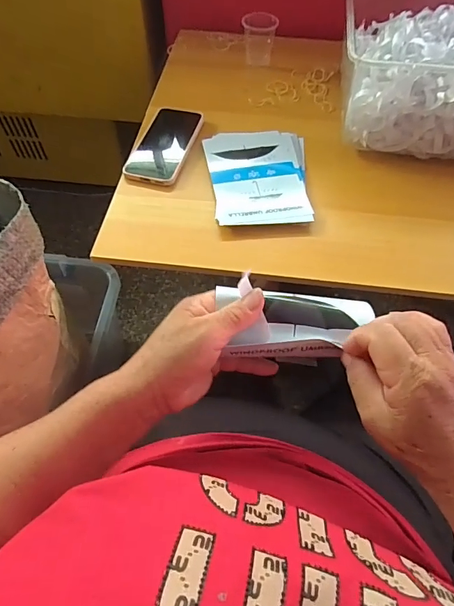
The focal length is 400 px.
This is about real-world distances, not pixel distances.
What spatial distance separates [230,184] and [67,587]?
1.580 feet

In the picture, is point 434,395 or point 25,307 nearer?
point 434,395

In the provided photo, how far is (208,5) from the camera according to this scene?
0.949 m

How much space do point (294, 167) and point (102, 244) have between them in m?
0.286

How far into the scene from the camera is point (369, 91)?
53.2 cm

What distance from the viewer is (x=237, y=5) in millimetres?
954

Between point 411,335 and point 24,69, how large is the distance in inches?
45.32

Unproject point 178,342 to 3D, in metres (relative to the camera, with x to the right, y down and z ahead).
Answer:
(-0.032, 0.026, 0.265)

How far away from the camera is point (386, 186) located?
669mm

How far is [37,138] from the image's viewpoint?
1229mm

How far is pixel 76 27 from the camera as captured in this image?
895 millimetres

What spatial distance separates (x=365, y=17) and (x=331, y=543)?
2.419 feet

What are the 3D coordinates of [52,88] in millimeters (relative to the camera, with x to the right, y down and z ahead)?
(-455, -560, 1028)

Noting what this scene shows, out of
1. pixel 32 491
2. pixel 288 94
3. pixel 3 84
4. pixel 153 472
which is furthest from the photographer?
pixel 3 84

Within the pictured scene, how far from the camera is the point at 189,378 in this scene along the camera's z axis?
27.6 centimetres

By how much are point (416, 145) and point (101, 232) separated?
454 mm

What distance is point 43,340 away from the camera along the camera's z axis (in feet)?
1.507

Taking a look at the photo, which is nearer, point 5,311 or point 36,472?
point 36,472

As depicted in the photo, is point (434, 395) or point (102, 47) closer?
point (434, 395)

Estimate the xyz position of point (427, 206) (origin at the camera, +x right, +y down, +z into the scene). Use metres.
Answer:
(0.328, -0.158, 0.654)

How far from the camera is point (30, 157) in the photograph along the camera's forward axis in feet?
4.313

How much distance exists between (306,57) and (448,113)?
1.130 ft

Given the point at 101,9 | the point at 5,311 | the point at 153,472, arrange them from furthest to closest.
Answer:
1. the point at 101,9
2. the point at 5,311
3. the point at 153,472
